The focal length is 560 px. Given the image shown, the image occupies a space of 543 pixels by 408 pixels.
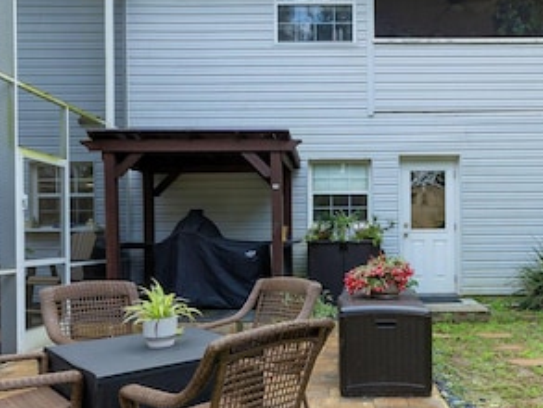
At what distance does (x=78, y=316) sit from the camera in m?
3.71

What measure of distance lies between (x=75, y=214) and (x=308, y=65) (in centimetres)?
359

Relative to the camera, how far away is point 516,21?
7745 mm

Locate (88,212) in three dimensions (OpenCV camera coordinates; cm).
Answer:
(-209, 11, 690)

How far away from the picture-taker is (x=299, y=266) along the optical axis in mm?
7696

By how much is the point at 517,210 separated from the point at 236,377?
652cm

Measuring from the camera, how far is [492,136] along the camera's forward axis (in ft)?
24.6

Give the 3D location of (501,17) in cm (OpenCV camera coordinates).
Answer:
(334, -269, 779)

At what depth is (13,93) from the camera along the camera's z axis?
18.3ft

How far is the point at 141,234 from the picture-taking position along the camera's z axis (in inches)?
314

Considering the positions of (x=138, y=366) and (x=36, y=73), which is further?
(x=36, y=73)

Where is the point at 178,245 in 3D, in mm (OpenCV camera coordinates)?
(-1123, 539, 7250)

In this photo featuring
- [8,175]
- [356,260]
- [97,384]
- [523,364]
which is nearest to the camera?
[97,384]

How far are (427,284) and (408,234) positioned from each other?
76cm

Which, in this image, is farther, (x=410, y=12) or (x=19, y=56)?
(x=410, y=12)

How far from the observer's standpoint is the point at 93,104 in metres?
7.38

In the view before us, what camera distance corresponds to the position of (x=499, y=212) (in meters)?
7.45

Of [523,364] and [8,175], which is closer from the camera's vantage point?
[523,364]

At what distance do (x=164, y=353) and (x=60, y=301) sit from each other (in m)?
1.21

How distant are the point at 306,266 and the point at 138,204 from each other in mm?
2493

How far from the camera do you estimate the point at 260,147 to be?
6305 millimetres

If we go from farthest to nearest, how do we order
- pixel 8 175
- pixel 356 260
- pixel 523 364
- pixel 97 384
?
1. pixel 356 260
2. pixel 8 175
3. pixel 523 364
4. pixel 97 384

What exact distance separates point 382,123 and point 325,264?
2163mm
